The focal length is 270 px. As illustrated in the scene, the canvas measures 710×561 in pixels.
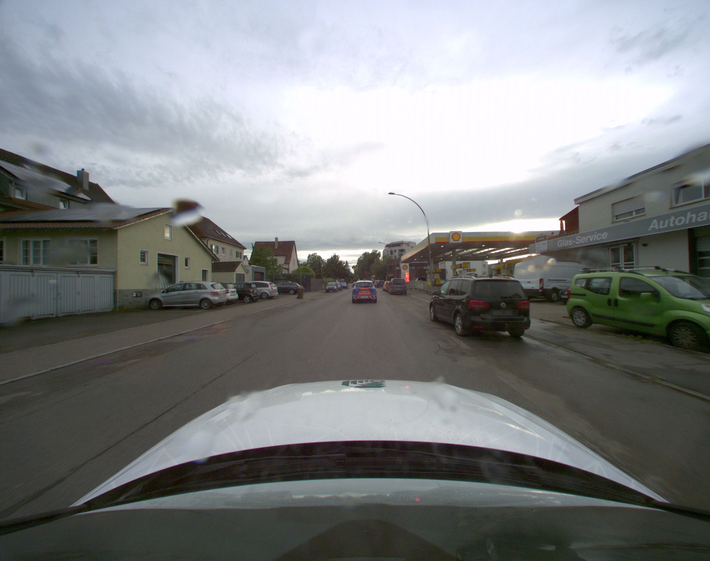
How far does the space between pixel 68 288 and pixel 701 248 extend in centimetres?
3015

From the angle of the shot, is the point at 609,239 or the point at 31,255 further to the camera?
the point at 609,239

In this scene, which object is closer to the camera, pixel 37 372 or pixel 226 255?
pixel 37 372

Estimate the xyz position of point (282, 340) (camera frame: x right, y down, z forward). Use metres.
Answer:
(-2.09, 1.64, 7.15)

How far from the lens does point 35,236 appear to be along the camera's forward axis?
14275 millimetres

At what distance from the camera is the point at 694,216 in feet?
40.6

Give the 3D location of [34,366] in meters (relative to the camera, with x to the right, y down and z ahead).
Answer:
(-6.64, 1.77, 5.41)

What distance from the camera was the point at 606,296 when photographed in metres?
7.20

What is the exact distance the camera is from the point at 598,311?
7.43 metres

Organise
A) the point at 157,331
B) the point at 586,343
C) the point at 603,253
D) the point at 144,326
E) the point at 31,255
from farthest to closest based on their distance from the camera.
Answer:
the point at 603,253 > the point at 31,255 > the point at 144,326 > the point at 157,331 > the point at 586,343

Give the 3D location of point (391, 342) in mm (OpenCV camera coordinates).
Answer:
(764, 1541, 6547)

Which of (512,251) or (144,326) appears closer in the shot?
(144,326)

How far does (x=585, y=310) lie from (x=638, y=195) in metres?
14.2

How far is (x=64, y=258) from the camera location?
14.3 meters

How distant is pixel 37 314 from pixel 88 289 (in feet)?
7.19

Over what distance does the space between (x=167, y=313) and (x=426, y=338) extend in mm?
13265

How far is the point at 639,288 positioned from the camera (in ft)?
23.6

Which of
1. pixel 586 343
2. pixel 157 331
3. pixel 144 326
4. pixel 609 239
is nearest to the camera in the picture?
pixel 586 343

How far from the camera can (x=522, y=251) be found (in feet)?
125

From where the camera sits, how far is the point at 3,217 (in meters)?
16.5

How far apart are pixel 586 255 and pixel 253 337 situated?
23.5m

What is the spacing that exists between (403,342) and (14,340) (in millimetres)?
11275

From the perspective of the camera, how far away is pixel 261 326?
395 inches
